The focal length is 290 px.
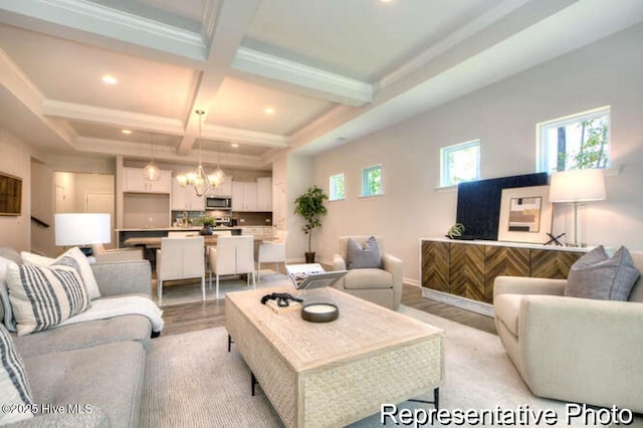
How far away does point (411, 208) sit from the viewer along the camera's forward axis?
4.77 metres

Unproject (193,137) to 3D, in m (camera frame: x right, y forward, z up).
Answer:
(-2.56, 5.87, 1.53)

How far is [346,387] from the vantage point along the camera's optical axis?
4.22 feet

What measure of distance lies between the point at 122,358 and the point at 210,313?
2030 mm

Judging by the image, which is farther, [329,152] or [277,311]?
[329,152]

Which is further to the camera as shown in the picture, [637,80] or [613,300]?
[637,80]

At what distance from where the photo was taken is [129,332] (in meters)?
1.70

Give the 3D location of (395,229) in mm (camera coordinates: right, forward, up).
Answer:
(1273, 5074, -269)

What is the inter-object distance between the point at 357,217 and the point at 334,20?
3840mm

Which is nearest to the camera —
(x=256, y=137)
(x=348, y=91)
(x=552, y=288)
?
(x=552, y=288)

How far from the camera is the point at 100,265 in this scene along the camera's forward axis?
8.02 ft

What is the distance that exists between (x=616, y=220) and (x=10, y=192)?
8.35 meters

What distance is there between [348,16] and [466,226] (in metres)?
2.84

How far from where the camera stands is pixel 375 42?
10.4ft

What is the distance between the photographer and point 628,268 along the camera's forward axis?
1791mm

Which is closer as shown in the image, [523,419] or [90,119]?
[523,419]

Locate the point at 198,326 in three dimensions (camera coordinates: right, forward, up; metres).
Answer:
(-1.23, 2.95, -1.12)

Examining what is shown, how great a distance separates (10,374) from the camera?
2.73 feet

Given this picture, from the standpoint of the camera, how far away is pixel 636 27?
8.38 ft

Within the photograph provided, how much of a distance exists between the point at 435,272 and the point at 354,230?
250 centimetres

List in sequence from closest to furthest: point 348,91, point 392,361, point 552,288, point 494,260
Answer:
point 392,361
point 552,288
point 494,260
point 348,91

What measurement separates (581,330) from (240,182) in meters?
8.20

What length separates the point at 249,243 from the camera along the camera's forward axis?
4234 mm
